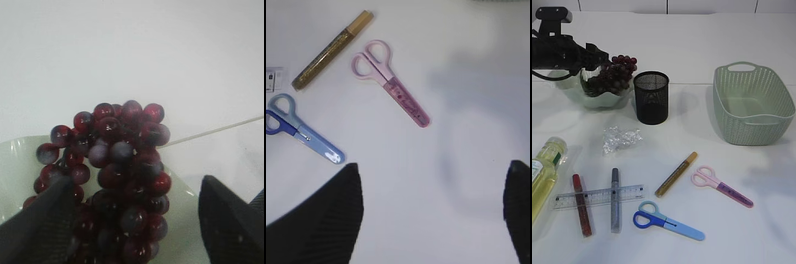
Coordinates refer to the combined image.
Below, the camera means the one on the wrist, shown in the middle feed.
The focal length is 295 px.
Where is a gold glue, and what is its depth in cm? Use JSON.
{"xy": [333, 49], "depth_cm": 35.8}
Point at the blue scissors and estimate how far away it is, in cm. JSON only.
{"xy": [297, 134], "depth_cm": 36.2}
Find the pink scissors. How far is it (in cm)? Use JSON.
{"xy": [391, 83], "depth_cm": 34.6}
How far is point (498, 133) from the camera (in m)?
0.320
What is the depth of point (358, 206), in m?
0.112
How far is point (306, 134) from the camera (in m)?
0.360
